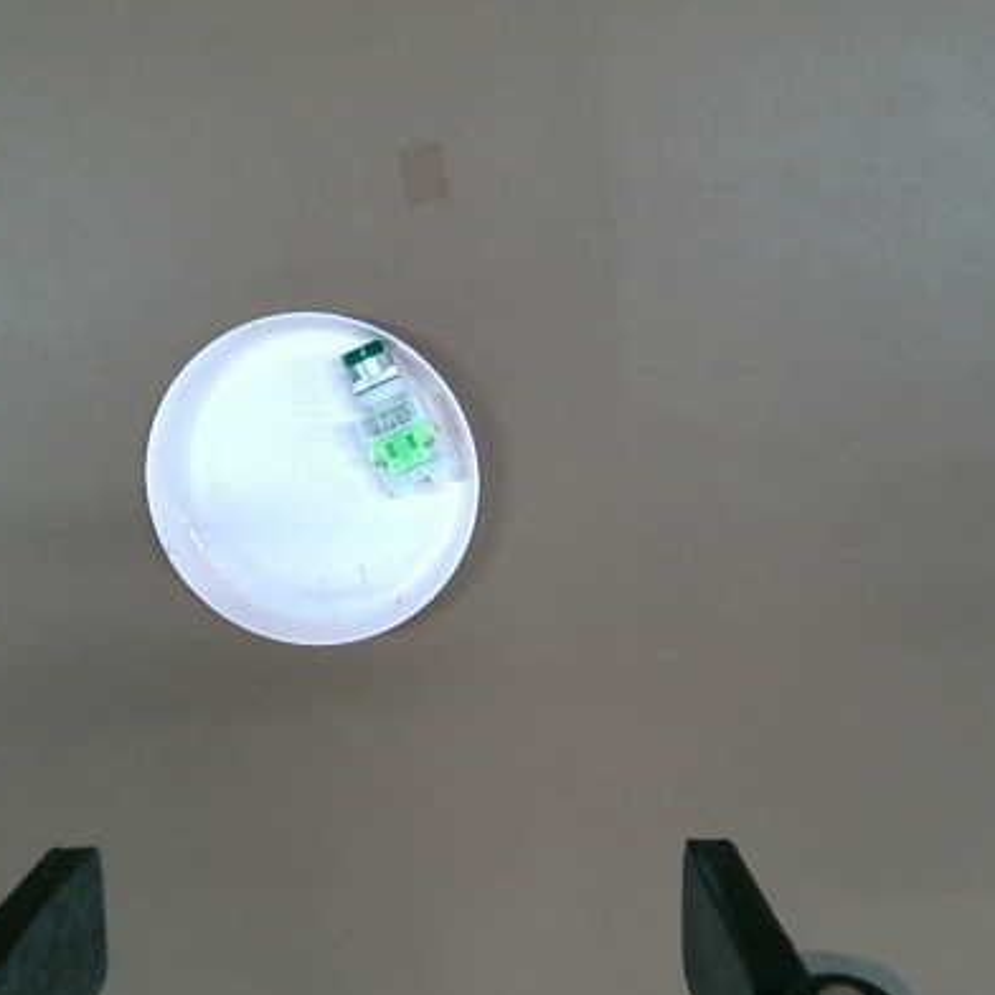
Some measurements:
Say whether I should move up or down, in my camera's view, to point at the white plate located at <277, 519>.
Up.
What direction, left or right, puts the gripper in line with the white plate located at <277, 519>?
Left.
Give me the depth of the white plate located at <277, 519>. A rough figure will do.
561 mm.
